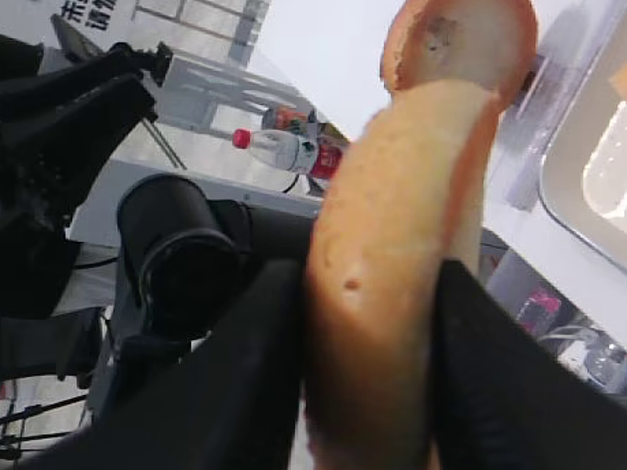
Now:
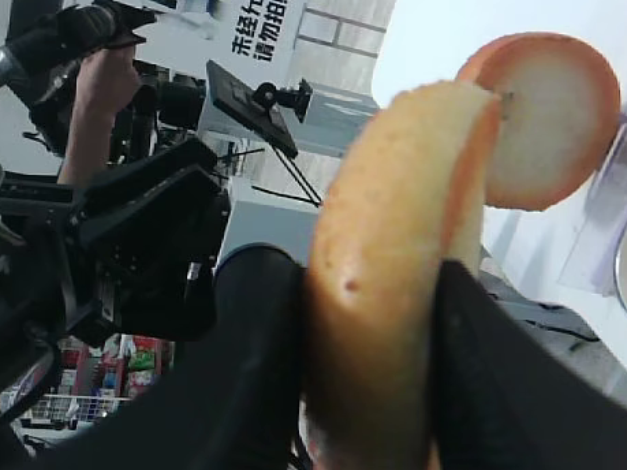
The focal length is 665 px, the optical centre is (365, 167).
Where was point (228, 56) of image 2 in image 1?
hidden
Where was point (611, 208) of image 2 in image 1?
[524, 136]
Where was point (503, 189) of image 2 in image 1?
hidden
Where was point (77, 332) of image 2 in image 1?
[1, 239]
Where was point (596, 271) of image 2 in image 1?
[510, 190]
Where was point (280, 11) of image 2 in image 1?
out of view
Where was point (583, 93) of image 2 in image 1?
[510, 29]
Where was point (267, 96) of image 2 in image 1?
[121, 57]
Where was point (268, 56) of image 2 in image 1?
[103, 25]
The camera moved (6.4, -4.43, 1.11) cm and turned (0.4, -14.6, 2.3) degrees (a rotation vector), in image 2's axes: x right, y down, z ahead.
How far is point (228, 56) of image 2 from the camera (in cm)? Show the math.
Match in image 1: hidden, so can't triangulate
Depth ≈ 318.7 cm
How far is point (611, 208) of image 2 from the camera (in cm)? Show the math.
Match in image 1: (524, 136)
Lens distortion: small
With the camera's turn undone = (524, 136) rotated by (-0.4, 14.6, -2.3) degrees = (718, 127)
Shift in x = 718 − 611 = 107 px
Pixels from centre = 718 − 365 = 353 px
Depth = (focal length × move right − pixels from centre × move ahead) ÷ shift = (665 × 6.4 − 353 × 1.11) ÷ 107 = (4256 − 391.83) ÷ 107 = 3864.17 ÷ 107 = 36.1 cm
